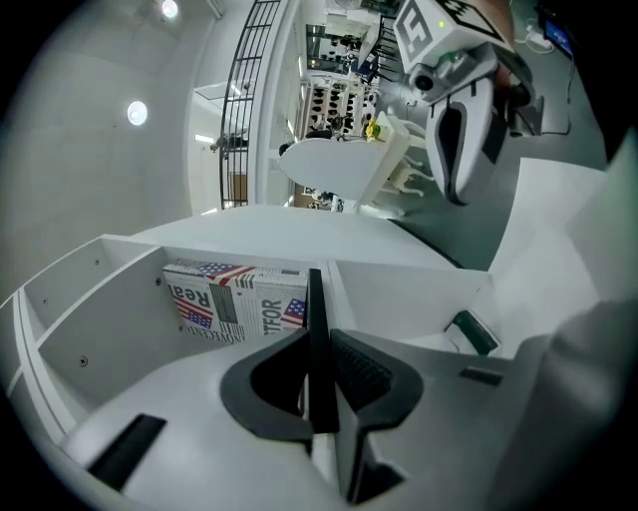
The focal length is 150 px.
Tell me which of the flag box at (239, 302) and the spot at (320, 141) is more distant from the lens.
The spot at (320, 141).

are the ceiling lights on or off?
the ceiling lights are on.

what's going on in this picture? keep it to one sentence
a gripper reaches toward a white shelf or cubby holding a box with flag and newspaper-style print, with another gripper and a bright white room in the background.

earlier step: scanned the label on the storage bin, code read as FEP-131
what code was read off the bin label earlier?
it was FEP-131

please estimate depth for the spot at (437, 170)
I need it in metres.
0.108 m.

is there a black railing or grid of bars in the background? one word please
yes

